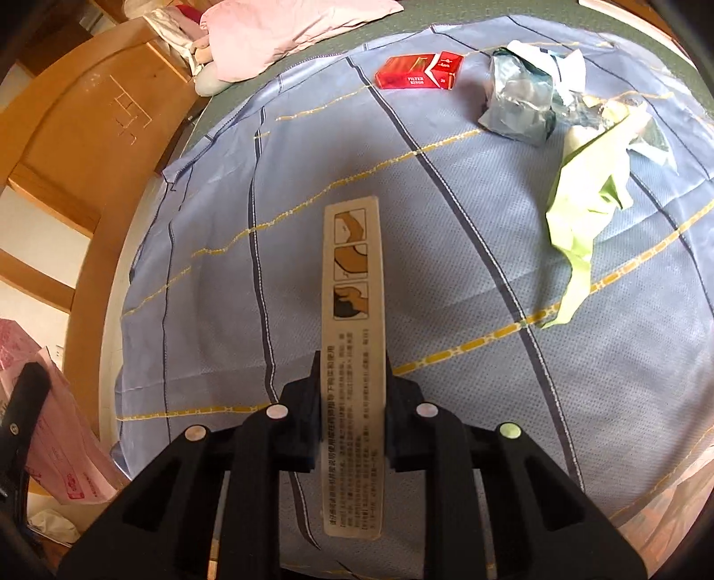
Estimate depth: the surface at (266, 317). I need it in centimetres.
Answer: Its depth is about 20.2 centimetres.
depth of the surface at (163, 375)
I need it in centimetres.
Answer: Looks like 23.3 centimetres.
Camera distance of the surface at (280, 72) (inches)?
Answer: I'd say 17.4 inches.
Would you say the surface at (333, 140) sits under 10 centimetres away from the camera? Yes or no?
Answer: no
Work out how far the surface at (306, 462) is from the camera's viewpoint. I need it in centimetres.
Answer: It's roughly 6.5 centimetres from the lens.
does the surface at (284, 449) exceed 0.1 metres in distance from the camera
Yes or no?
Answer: no
